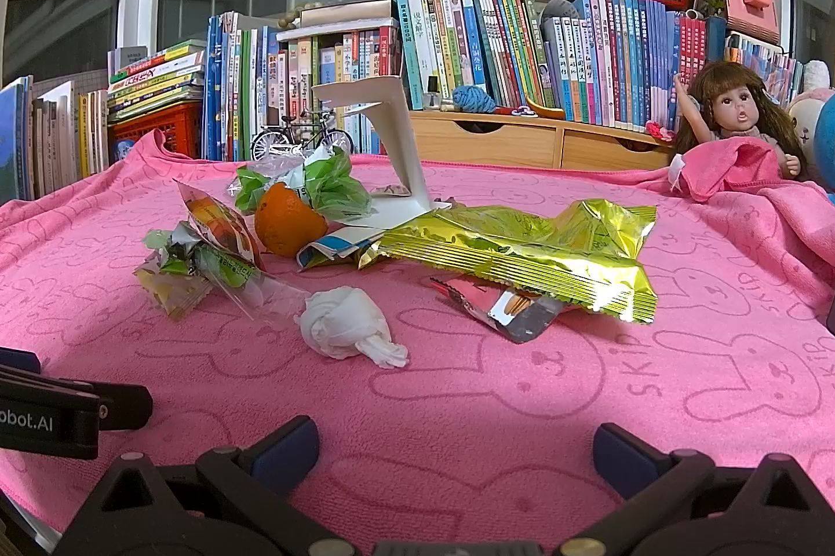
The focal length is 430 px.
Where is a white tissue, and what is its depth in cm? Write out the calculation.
Position in the image: (342, 323)
Edge pixels: (347, 356), (360, 289)
Size in the image = sqrt((360 - 347)^2 + (356 - 289)^2) = 68 px
True size: about 3.0 cm
Depth = focal length * true size / size in the image = 430 * 3.0 / 68 = 19.0 cm
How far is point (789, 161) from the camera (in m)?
0.369
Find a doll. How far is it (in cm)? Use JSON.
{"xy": [732, 96], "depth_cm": 42.1}
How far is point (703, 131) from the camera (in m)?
0.474
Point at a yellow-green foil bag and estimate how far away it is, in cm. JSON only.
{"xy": [578, 258], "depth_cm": 17.9}
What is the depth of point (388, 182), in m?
0.499
